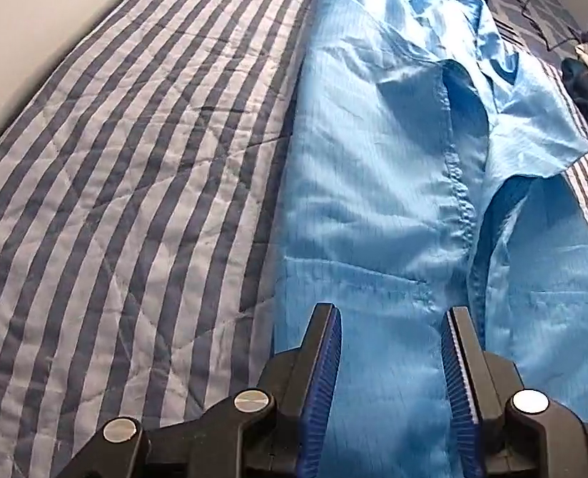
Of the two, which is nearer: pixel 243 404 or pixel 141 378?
pixel 243 404

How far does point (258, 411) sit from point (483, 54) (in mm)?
581

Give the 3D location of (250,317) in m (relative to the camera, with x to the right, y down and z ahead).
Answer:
(-0.025, 0.044, 0.246)

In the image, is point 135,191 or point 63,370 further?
point 135,191

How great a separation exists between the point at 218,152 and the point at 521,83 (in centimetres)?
37.7

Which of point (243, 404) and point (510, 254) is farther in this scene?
point (510, 254)

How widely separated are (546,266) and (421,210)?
126 millimetres

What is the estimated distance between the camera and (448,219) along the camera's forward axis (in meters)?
0.312

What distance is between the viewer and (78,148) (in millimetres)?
270

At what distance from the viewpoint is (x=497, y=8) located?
79.6 cm

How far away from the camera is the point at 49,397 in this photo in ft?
0.612

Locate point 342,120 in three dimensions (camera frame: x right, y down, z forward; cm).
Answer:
(3.6, -9.3, 33.5)

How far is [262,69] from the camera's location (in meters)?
0.371

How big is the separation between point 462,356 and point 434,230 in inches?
8.71

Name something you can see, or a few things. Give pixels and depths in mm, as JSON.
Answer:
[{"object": "light-blue coverall", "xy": [403, 185], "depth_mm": 323}]

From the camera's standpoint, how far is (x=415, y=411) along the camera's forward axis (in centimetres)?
22.0

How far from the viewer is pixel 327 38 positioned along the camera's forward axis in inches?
15.51

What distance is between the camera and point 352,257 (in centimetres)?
26.7
